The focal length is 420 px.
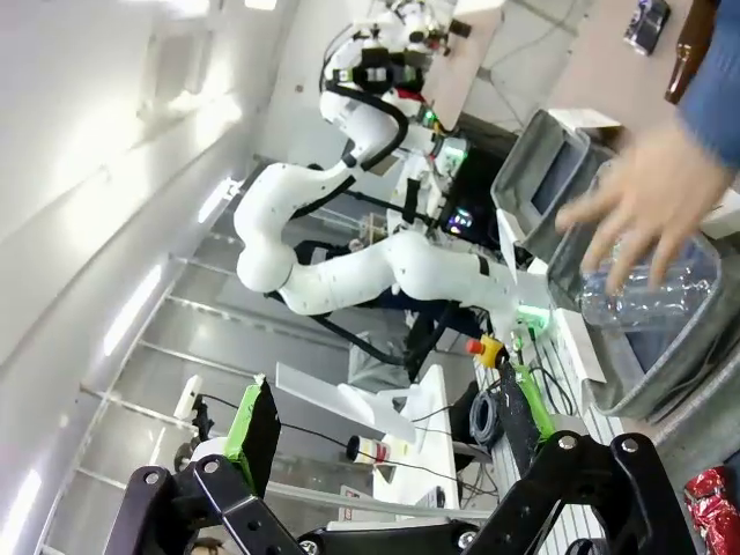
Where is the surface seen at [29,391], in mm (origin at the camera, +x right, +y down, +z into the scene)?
(-1886, 573, 1799)

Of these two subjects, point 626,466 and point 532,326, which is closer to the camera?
point 626,466

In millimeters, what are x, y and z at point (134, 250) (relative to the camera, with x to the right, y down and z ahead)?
(-1691, -293, 2804)

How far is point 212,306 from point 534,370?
3.08 metres

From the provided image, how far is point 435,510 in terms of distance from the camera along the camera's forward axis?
80.3 cm

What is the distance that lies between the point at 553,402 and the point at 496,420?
9.66 inches

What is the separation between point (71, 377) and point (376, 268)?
7.906 ft

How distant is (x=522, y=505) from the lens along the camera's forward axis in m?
0.08

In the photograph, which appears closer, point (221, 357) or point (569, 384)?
point (569, 384)

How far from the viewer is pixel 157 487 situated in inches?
3.38

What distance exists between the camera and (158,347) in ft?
9.64

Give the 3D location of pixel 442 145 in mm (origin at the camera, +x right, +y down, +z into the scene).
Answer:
(301, -551, 1523)

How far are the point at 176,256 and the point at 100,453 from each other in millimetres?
1858

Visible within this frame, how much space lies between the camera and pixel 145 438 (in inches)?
93.02

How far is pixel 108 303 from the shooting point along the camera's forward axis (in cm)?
257.1

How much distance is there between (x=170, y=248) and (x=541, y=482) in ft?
12.19

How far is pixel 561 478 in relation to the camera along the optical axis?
8.2 centimetres

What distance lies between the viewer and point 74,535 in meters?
1.71

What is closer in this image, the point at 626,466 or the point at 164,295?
the point at 626,466

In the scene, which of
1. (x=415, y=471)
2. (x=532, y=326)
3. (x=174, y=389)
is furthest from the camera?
(x=174, y=389)

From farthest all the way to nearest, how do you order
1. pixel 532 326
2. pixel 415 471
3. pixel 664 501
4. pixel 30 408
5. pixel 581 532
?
pixel 30 408 → pixel 415 471 → pixel 532 326 → pixel 581 532 → pixel 664 501

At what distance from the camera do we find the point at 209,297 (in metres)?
3.46

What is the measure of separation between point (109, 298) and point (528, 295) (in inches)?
108.64
